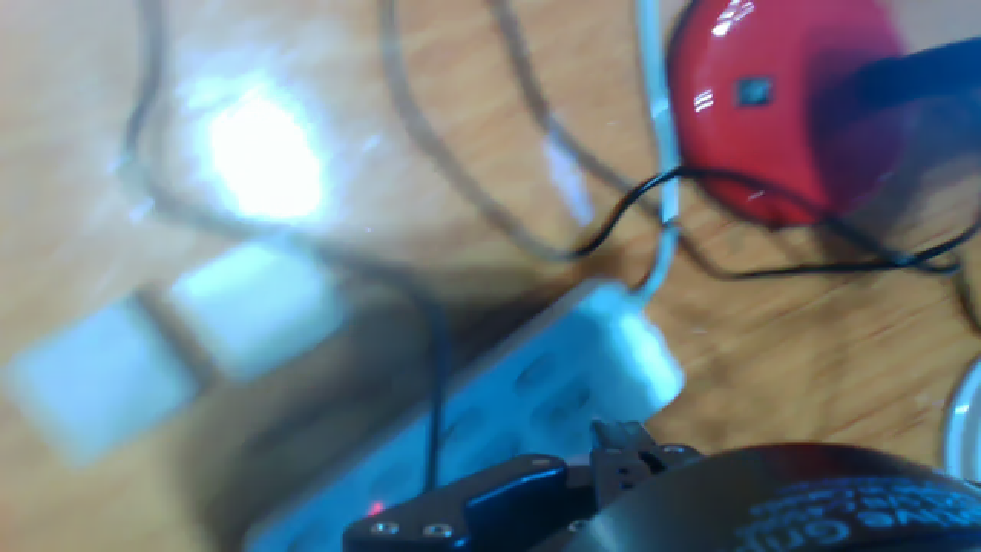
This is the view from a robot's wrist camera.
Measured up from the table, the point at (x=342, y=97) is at 0.0 centimetres.
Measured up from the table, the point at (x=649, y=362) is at 3.0 centimetres.
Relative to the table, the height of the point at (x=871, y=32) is 2.3 centimetres.
